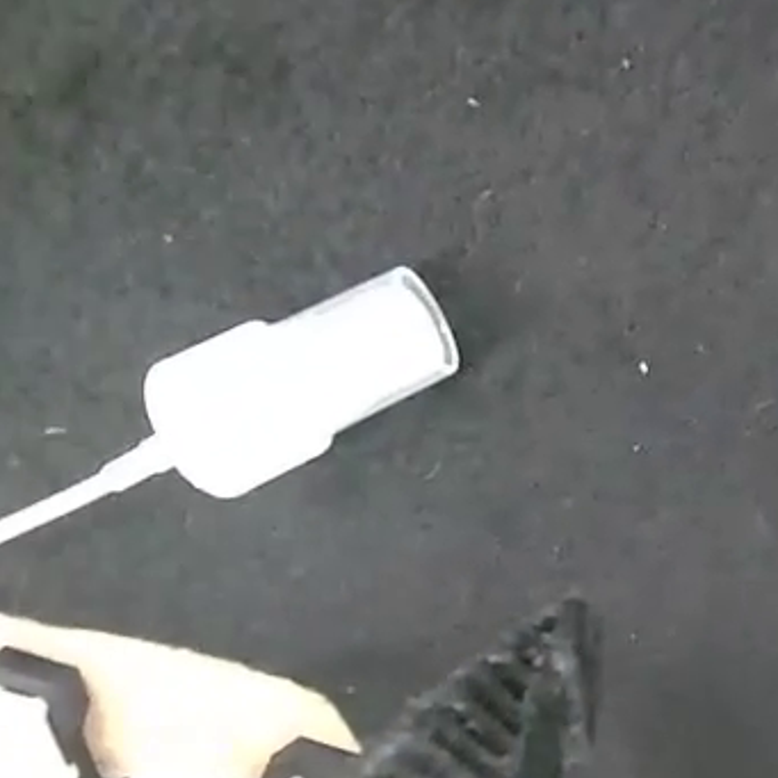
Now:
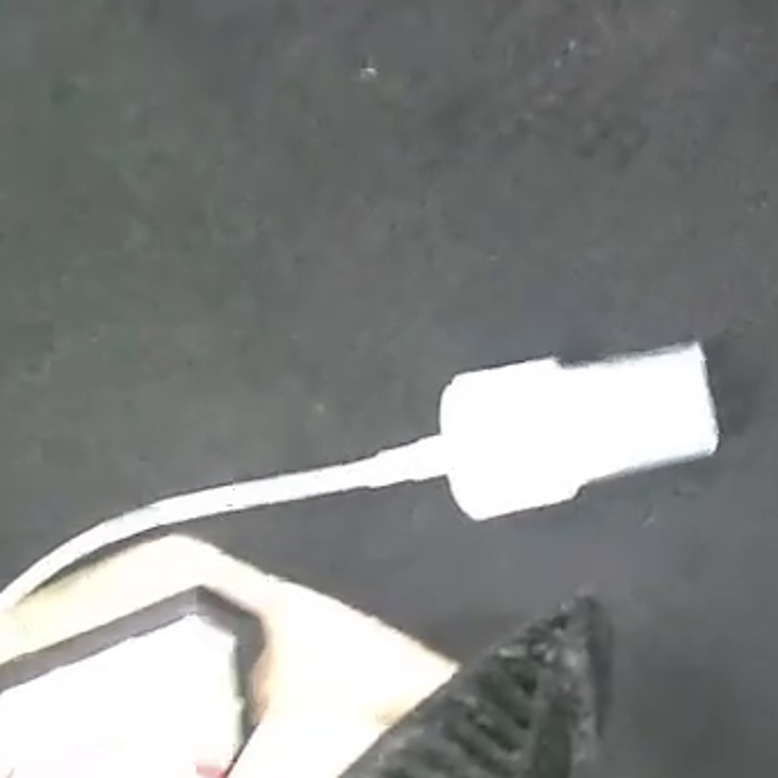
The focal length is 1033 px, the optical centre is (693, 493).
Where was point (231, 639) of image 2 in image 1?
[41, 703]
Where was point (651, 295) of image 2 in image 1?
[351, 232]
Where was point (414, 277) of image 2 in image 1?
[100, 273]
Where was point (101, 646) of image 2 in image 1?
out of view
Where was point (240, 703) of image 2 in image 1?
[76, 769]
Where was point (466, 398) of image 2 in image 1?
[171, 384]
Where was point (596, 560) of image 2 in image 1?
[391, 528]
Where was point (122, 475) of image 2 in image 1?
out of view
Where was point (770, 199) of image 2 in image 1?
[440, 99]
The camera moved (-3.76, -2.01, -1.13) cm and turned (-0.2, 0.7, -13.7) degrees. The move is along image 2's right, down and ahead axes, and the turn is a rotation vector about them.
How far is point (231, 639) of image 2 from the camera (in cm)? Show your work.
In image 1: (41, 703)
Lens distortion: small
With the camera's turn undone = (41, 703) rotated by (0.2, -0.7, 13.7) degrees = (-8, 538)
Parallax in x = -8 - 231 = -239 px
Pixels from centre = -8 - 693 = -701 px
Depth = (focal length * move right - pixels from centre * move ahead) / parallax = (1033 * (-3.76) - (-701) * (-1.13)) / (-239) = (-3884.08 - 792.13) / (-239) = -4676.21 / (-239) = 19.6 cm
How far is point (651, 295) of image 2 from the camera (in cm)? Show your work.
In image 1: (351, 232)
Lens distortion: small
With the camera's turn undone = (351, 232) rotated by (0.2, -0.7, 13.7) degrees = (409, 152)
Parallax in x = 409 - 651 = -242 px
Pixels from centre = 409 - 693 = -284 px
Depth = (focal length * move right - pixels from centre * move ahead) / parallax = (1033 * (-3.76) - (-284) * (-1.13)) / (-242) = (-3884.08 - 320.92) / (-242) = -4205 / (-242) = 17.4 cm
